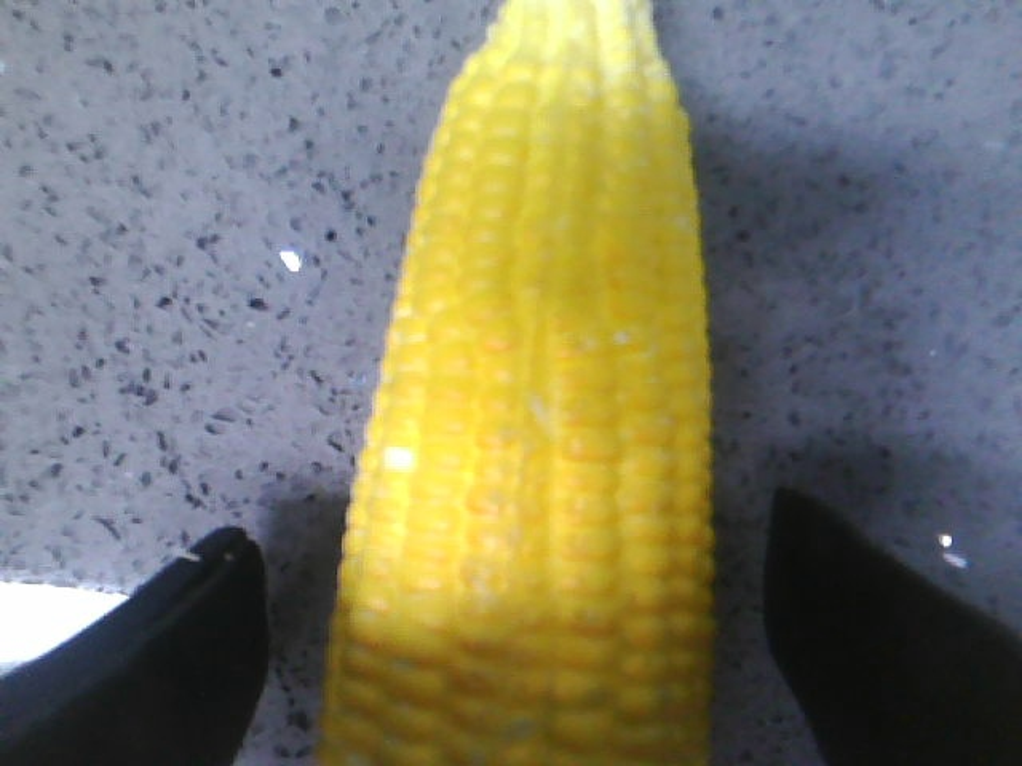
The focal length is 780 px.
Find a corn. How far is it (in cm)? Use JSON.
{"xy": [522, 618], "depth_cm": 8.9}
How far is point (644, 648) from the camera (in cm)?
9.1
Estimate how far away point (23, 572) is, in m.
0.130
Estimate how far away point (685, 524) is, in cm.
9.8
